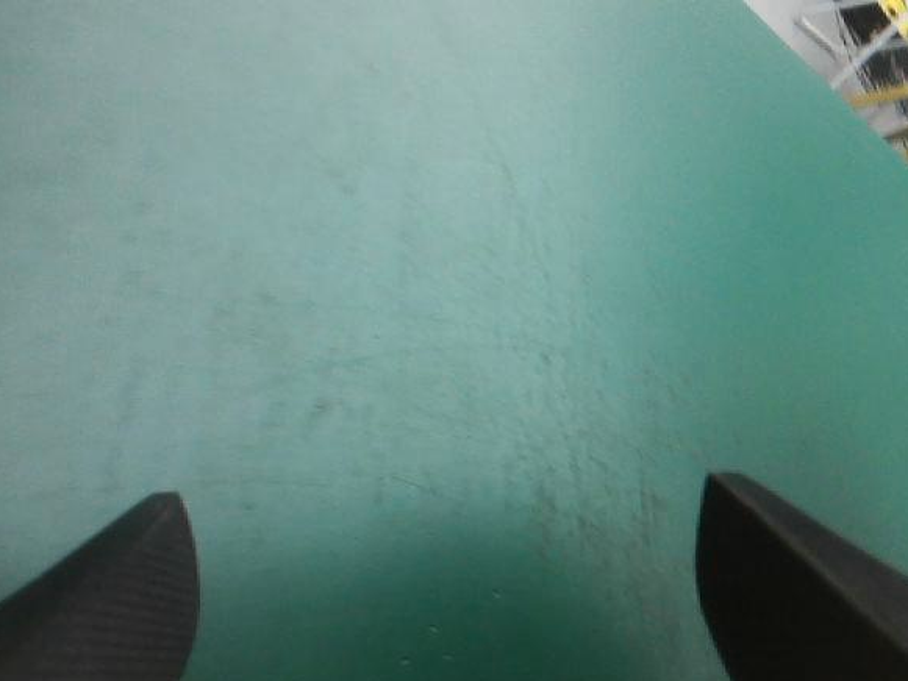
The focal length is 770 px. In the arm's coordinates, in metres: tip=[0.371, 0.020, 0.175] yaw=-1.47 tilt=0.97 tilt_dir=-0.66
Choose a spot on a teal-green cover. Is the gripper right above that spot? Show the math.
Teal-green cover: at (430, 285)
Where the gripper would land: (140, 556)
Error right in the picture ≈ 0.101 m
Error up in the picture ≈ 0.094 m
Picture right, in the arm's axes = (cos(yaw), sin(yaw)) = (cos(-1.47), sin(-1.47)) = (0.101, -0.995)
Picture up, in the arm's axes = (-sin(yaw), cos(yaw)) = (0.995, 0.101)
Move = error right × picture right + error up × picture up = 0.101 × (0.101, -0.995) + 0.094 × (0.995, 0.101) = (0.104, -0.091) m
New position = tip + move = (0.371, 0.020) + (0.104, -0.091) = (0.475, -0.071) m
Length of the move = √(0.104² + (-0.091)²) = 0.138 m
Lined up (within 0.02 m)? 0.138 ≥ 0.02, so no
